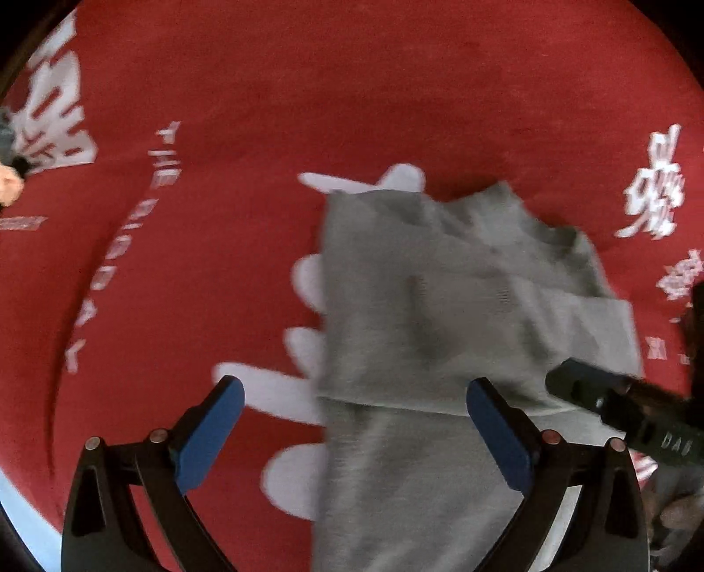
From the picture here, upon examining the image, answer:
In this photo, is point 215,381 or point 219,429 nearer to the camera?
point 219,429

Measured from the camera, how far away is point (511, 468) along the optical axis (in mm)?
63

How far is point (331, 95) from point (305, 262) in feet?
0.437

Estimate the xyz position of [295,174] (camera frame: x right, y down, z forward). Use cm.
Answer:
(-5.4, -11.0, 22.1)

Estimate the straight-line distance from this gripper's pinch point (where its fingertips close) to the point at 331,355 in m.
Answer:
0.025

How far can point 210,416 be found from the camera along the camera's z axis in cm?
7.9

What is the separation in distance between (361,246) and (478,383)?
0.120 metres

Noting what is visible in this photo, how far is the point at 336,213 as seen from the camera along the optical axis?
19.2 centimetres

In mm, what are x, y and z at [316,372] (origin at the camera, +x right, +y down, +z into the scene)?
(-24, 44, 156)

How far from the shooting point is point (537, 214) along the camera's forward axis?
244 mm

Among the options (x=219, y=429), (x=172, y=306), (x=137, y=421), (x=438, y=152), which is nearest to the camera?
(x=219, y=429)

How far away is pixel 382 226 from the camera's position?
0.194 meters

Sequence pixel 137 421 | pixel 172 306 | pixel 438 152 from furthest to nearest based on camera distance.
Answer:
pixel 438 152 > pixel 172 306 > pixel 137 421

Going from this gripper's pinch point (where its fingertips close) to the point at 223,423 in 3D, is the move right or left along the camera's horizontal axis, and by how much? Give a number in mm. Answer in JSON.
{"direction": "left", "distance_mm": 50}

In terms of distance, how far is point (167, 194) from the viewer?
0.191 m

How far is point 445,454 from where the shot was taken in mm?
138

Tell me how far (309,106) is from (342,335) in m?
0.177

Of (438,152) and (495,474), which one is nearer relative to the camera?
(495,474)

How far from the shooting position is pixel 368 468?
0.130m

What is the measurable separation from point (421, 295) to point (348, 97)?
16.0cm

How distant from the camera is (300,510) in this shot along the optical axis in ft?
0.387

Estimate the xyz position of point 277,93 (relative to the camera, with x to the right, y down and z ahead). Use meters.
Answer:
(-0.061, -0.161, 0.162)

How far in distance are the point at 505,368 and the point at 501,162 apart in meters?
0.179

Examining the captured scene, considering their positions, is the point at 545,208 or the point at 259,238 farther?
the point at 545,208

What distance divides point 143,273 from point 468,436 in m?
0.252

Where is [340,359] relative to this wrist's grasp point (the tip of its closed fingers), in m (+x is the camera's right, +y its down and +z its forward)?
(-0.009, 0.000, 0.018)

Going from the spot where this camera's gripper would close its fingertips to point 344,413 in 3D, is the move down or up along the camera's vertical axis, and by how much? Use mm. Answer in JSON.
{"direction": "down", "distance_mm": 30}
